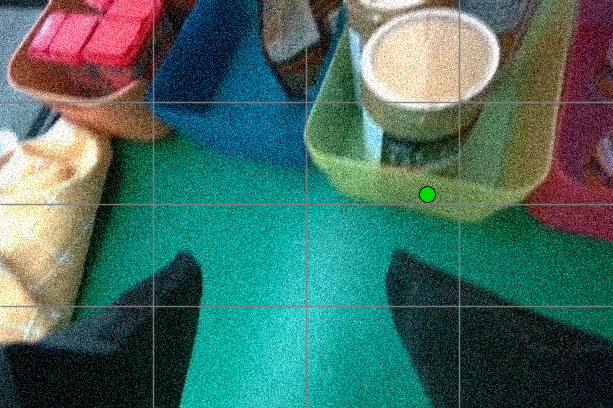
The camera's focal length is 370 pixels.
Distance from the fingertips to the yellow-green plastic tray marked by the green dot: 0.14 m.
